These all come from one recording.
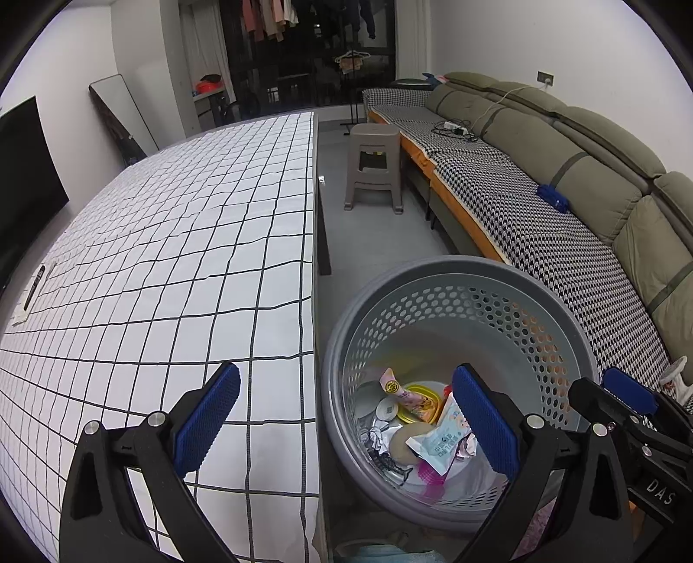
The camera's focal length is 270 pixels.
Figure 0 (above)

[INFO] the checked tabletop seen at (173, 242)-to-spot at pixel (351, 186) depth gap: 4 feet
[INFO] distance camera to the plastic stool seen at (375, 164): 5 feet
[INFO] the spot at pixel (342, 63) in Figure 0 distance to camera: 7 feet
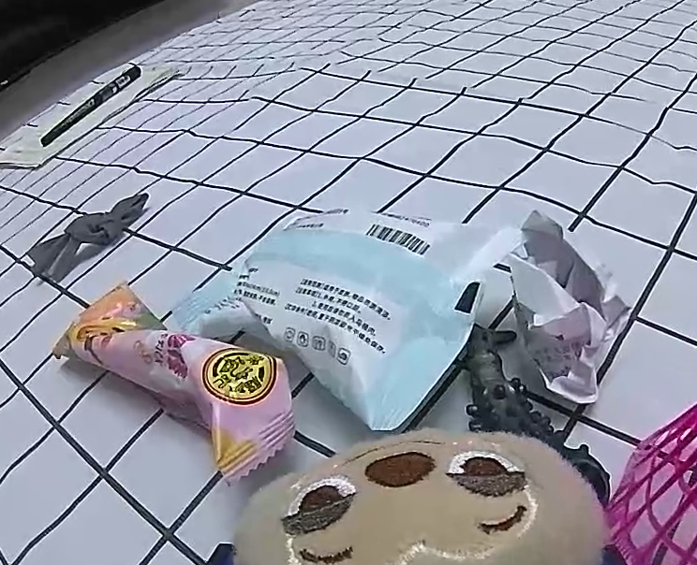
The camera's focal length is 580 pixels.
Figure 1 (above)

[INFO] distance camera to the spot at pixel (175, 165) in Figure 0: 2 feet
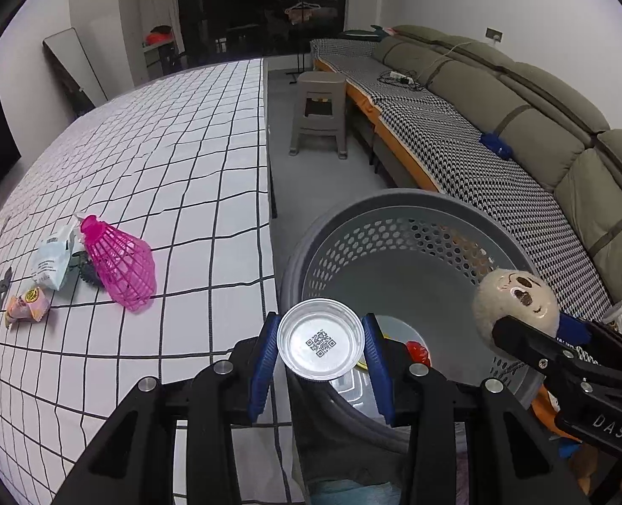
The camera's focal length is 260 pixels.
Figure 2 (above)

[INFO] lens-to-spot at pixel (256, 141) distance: 1 foot
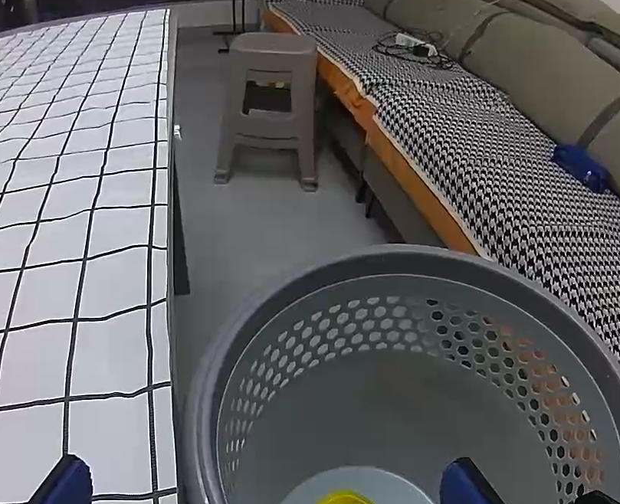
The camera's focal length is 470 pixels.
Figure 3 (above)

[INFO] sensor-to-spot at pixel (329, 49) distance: 5 feet
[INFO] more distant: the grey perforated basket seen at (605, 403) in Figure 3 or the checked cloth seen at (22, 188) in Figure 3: The checked cloth
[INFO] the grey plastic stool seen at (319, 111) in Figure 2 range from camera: 5 feet
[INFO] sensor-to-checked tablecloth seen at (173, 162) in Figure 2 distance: 1 foot
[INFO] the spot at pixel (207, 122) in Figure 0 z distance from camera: 7 feet
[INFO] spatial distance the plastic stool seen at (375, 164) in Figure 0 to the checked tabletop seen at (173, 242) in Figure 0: 5 feet
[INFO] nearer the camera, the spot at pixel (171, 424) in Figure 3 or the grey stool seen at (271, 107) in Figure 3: The spot at pixel (171, 424) in Figure 3
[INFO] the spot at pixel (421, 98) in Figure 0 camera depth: 7 feet
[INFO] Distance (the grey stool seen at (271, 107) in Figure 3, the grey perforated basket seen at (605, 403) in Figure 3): 5 feet
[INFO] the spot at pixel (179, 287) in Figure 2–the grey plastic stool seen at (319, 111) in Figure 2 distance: 5 feet
